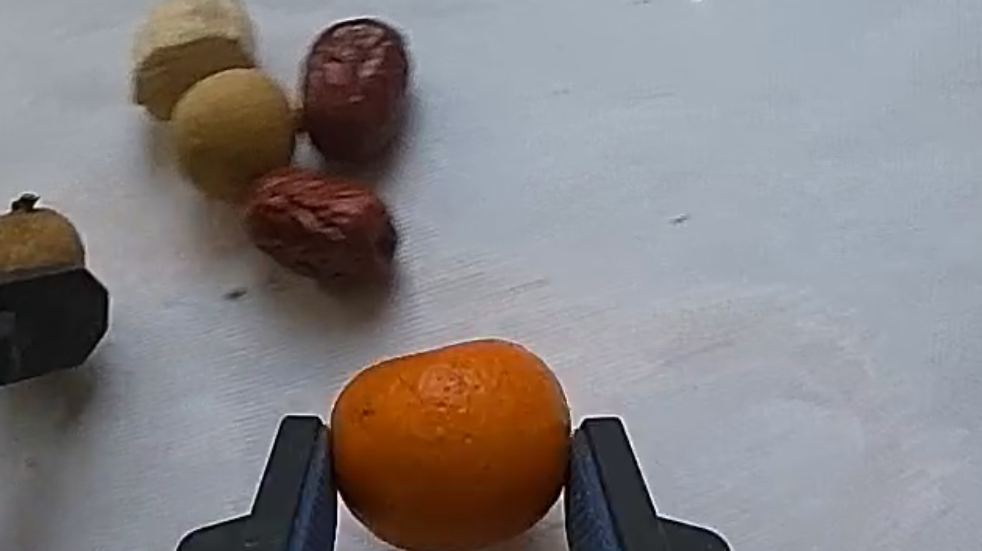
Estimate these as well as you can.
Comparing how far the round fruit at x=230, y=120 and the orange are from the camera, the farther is the round fruit.
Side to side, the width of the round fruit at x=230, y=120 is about 2.3 cm.
